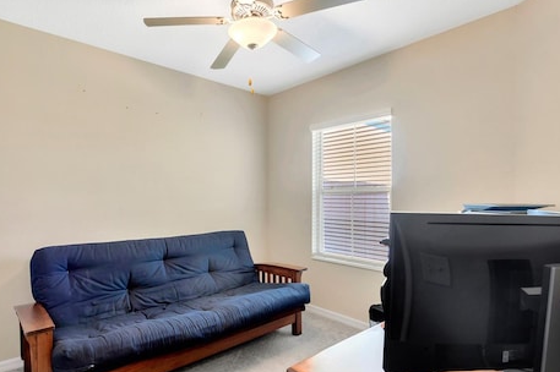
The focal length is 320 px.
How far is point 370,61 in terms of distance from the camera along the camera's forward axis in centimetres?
320

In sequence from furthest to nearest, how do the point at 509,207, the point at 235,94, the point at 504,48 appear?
1. the point at 235,94
2. the point at 504,48
3. the point at 509,207

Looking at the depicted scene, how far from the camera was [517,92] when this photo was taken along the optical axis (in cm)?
241

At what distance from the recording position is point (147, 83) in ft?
9.88

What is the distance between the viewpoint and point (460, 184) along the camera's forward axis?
2.67 meters

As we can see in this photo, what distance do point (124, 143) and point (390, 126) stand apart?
2449 millimetres

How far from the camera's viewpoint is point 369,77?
10.5 ft

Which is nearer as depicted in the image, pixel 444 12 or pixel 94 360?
pixel 94 360

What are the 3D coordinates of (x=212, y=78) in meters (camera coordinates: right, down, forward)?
(-0.77, -1.18, 3.52)

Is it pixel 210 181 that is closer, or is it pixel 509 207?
pixel 509 207

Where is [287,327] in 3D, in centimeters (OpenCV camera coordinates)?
(5, 140, 314)

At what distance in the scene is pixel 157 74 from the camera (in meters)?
3.09

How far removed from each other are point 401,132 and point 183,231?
230cm

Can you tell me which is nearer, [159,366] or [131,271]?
[159,366]

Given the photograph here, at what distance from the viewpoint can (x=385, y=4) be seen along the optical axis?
2.34m

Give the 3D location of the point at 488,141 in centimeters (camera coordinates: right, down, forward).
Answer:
(149, -32, 254)

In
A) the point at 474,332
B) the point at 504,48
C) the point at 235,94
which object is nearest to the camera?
the point at 474,332

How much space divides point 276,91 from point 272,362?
298 cm

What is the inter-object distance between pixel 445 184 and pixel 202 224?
7.59 feet

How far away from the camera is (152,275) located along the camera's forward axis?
263cm

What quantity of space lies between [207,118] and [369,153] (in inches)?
68.6

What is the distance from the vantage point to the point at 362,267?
10.5ft

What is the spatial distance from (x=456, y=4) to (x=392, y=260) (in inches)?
92.4
